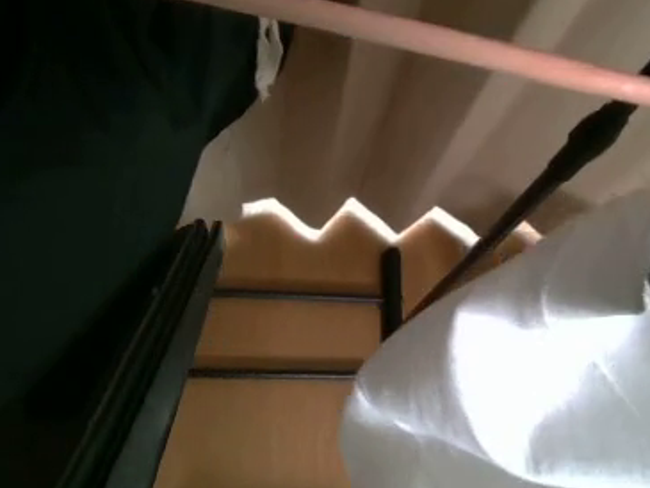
depth of the spot at pixel (166, 57)
Round it. 32 centimeters
How far from the spot at pixel (129, 218) is the spot at pixel (166, 57)? Round it. 11 centimeters
I want to know how far the spot at pixel (127, 40) is from the camera. Round it. 29 centimeters
What distance is the spot at pixel (129, 218) from the camera at? Round it. 38 centimeters
What's the camera-distance offset of the spot at pixel (389, 257) beyond the spot at pixel (219, 75)? Round it. 88 centimeters
